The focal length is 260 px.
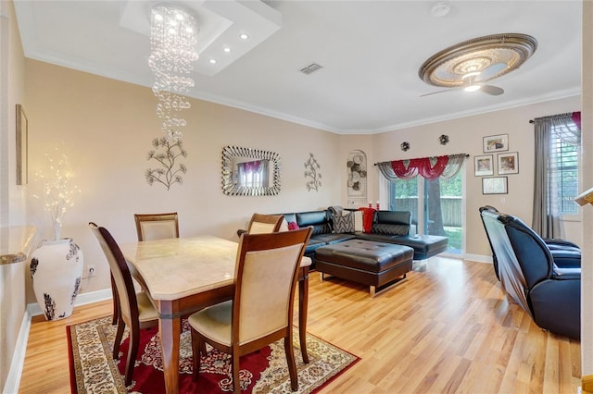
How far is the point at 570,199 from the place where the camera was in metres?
3.93

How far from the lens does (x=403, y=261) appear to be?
144 inches

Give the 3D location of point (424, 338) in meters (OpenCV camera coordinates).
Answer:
(1.13, 1.24, 2.32)

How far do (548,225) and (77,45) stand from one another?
21.7 feet

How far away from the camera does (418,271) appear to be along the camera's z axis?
4344 mm

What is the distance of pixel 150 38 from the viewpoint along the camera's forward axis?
254 centimetres

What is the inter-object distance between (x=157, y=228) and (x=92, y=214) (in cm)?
90

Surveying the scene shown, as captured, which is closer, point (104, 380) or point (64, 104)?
point (104, 380)

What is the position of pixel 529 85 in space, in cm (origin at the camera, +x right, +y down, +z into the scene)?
(337, -161, 381)

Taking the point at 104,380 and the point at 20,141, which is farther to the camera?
the point at 20,141

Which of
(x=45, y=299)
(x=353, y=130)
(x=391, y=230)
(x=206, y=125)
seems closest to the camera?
(x=45, y=299)

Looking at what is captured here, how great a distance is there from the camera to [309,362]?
1969 mm

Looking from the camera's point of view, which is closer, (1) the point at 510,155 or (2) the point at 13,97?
(2) the point at 13,97

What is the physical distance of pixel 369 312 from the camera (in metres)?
2.83

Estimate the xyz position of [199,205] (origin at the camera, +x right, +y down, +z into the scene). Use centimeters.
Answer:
(-146, 13, 398)

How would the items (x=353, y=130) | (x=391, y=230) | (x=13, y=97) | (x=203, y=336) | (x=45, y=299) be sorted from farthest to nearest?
(x=353, y=130)
(x=391, y=230)
(x=45, y=299)
(x=13, y=97)
(x=203, y=336)

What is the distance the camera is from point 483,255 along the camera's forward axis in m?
4.86

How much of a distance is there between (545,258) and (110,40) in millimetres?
4536

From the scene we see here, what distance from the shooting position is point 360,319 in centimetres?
267

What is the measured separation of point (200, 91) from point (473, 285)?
15.7 ft

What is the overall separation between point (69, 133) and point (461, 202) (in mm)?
6282

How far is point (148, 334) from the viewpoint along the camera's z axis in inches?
94.4

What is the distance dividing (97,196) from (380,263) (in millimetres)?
3473
